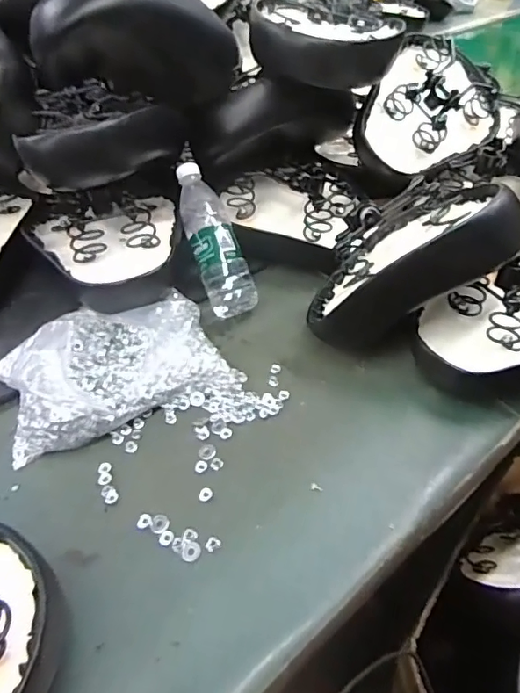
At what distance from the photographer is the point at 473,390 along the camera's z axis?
1.945ft

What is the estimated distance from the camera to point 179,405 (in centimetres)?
62.5

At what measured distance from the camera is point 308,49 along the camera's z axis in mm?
623

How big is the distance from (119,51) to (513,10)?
6.125ft

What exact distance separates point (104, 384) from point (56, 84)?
1.336ft

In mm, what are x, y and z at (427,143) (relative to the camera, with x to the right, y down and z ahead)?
(256, -311, 725)

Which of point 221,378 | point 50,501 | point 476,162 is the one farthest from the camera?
point 476,162

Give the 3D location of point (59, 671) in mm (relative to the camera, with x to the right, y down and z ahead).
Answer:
(-152, 248, 454)

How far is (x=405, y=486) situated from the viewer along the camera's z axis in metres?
0.540

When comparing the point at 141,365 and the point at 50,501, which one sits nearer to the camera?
the point at 50,501

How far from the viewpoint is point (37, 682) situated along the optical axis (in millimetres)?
444

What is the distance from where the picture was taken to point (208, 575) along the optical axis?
0.507 m

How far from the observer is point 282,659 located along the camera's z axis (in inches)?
18.26

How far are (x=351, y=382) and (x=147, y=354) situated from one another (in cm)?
25.3

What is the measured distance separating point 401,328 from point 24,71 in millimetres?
645

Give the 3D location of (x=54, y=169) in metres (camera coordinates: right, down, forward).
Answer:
(-0.239, -0.209, 0.605)

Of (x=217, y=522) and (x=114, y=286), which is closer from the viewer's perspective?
(x=217, y=522)

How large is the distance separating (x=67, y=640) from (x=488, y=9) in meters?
2.345

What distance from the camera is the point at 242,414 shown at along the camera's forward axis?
2.010 ft

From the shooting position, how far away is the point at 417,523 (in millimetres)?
515

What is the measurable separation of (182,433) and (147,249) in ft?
0.870

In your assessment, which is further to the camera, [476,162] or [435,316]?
[476,162]

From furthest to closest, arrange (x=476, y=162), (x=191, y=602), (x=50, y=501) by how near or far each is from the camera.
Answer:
1. (x=476, y=162)
2. (x=50, y=501)
3. (x=191, y=602)
